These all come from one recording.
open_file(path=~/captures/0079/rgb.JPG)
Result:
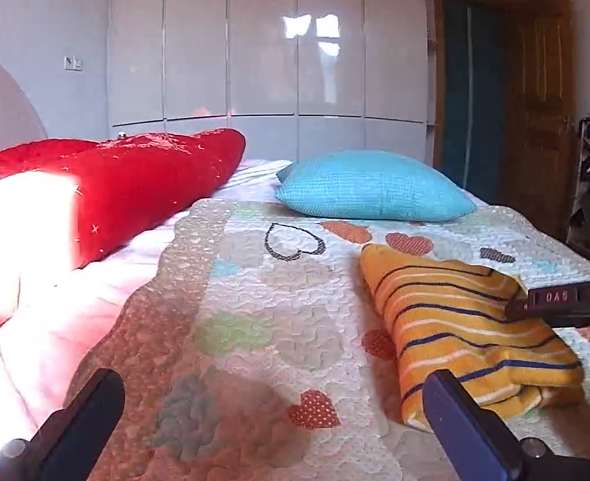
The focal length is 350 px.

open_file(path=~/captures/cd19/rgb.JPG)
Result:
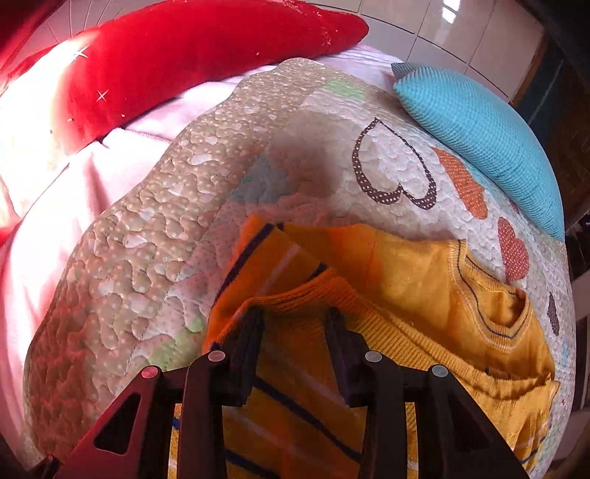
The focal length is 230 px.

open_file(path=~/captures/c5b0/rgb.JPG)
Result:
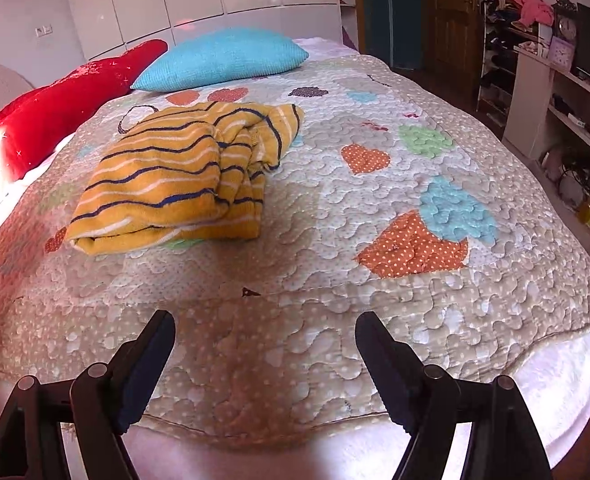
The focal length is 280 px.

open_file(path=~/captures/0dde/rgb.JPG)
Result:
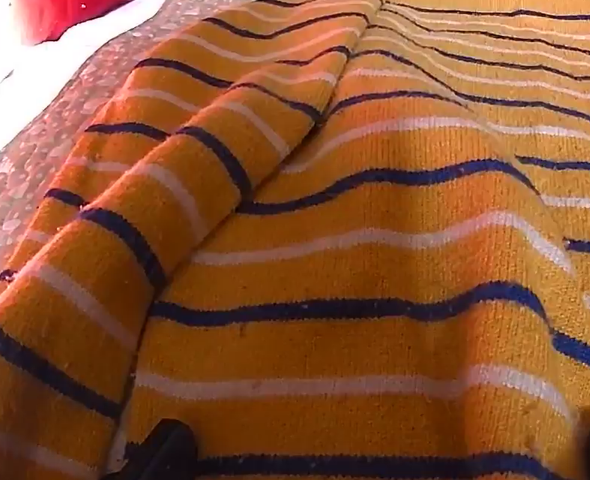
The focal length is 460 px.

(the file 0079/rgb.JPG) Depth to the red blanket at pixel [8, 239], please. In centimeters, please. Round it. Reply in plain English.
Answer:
Somewhere near 34 cm.
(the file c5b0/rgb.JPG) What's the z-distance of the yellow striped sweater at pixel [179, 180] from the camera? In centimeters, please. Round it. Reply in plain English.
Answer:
Somewhere near 20 cm.
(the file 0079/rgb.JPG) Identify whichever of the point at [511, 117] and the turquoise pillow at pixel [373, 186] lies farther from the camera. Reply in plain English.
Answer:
That's the point at [511, 117].
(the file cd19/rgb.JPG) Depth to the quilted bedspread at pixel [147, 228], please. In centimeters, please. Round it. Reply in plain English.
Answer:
It's about 14 cm away.
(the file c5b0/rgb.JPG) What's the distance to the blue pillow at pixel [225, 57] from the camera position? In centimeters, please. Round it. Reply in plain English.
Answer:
Approximately 52 cm.
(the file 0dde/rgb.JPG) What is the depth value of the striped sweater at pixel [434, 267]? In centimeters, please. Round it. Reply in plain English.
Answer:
Its depth is about 11 cm.
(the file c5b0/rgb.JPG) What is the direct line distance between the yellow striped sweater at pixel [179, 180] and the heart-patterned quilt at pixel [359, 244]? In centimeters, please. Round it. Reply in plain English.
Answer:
About 15 cm.
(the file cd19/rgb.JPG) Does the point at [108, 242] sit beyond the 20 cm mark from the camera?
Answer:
No
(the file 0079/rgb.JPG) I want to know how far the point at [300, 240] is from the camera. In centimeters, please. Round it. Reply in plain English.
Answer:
I'd say 62 cm.
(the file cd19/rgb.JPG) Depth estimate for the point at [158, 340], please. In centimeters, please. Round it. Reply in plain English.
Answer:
Depth: 11 cm.
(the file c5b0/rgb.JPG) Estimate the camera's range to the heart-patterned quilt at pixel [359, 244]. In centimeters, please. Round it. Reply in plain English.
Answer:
I'd estimate 22 cm.
